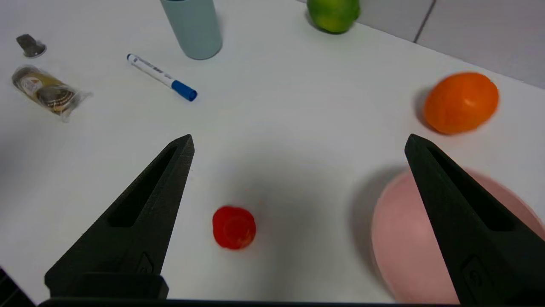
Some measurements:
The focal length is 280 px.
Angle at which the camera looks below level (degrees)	61
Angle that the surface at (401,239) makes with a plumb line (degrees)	79
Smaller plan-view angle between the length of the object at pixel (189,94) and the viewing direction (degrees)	50
